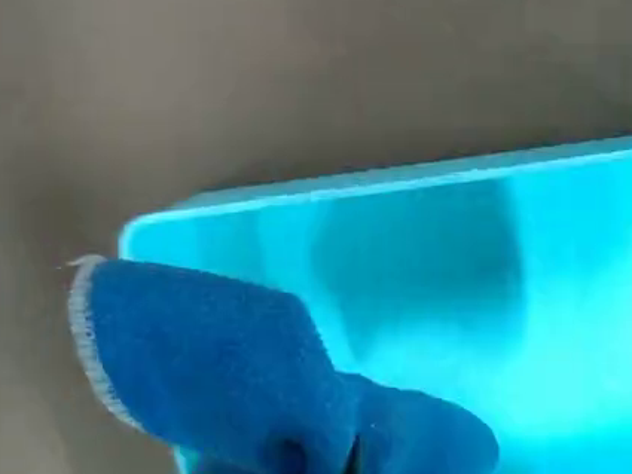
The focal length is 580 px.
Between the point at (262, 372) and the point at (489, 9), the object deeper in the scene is the point at (489, 9).
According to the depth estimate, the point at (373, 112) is 12.8 inches from the camera.
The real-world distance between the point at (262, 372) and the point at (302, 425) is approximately 0.6 inches.
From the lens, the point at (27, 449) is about 14.2 inches away.
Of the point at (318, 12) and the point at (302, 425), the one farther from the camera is the point at (318, 12).
